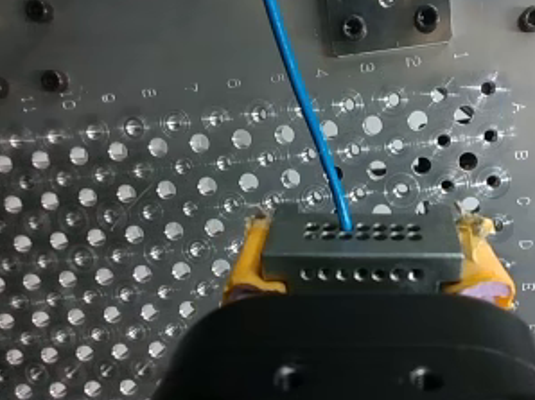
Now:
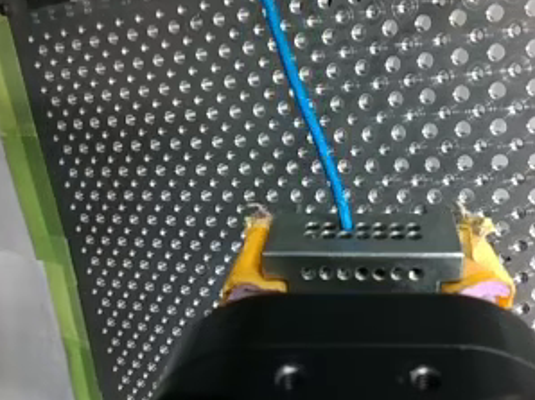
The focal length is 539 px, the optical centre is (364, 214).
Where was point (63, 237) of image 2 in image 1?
out of view
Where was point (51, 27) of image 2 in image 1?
out of view
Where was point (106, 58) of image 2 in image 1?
out of view
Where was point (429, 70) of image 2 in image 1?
out of view
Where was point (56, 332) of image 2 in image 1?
out of view
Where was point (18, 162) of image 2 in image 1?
out of view
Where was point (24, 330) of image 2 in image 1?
out of view
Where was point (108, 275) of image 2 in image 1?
out of view
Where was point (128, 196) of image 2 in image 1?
out of view
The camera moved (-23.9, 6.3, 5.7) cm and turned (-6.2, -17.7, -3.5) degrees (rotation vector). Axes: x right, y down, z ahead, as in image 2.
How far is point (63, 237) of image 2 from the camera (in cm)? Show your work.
Same point in image 1: out of view, so can't triangulate
Depth by eye: about 49.9 cm
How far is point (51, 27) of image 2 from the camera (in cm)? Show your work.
Same point in image 1: out of view, so can't triangulate
Depth by eye: about 43.4 cm
